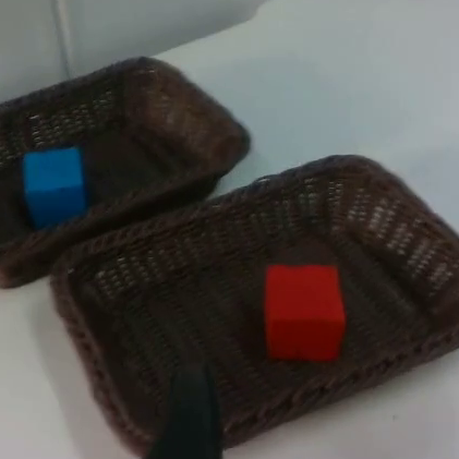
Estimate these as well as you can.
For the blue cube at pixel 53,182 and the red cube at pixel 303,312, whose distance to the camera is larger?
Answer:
the blue cube
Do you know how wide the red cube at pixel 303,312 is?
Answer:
5.3 cm
